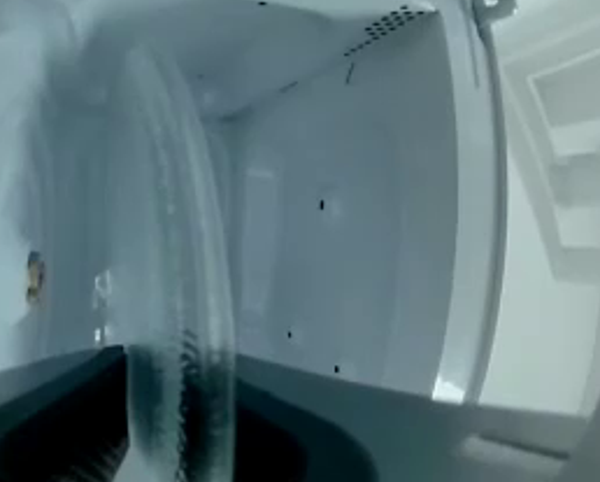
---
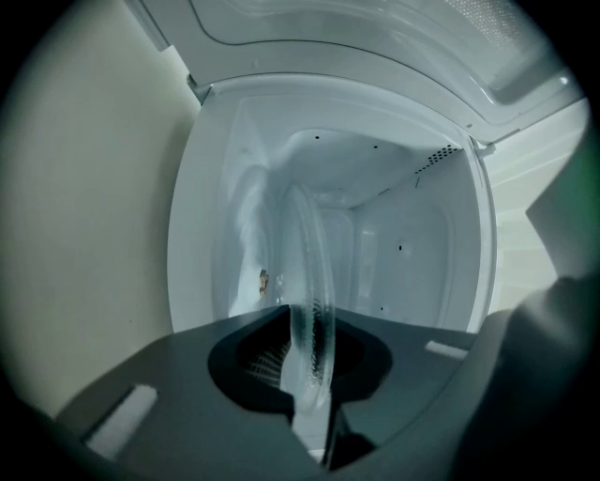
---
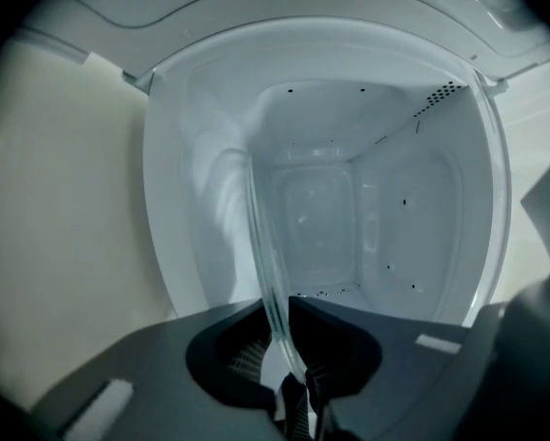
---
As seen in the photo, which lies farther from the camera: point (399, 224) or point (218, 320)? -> point (399, 224)
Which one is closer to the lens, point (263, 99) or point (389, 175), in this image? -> point (263, 99)
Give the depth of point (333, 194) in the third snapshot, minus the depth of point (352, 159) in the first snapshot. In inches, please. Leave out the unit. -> 2.8
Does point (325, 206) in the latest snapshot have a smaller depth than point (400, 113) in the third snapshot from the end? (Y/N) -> N
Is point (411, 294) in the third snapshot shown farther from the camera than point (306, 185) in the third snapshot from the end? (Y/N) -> N
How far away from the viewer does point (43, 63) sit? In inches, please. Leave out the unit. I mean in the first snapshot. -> 5.5
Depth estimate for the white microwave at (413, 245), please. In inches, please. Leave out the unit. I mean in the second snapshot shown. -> 5.9
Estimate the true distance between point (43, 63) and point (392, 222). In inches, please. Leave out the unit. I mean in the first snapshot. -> 8.0
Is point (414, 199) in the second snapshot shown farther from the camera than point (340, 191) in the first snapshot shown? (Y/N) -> N
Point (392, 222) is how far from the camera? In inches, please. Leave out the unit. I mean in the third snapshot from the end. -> 7.2
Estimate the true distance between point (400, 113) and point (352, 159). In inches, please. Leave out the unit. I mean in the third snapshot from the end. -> 2.0
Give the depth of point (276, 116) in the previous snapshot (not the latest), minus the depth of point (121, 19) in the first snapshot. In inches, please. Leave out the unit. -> -2.8
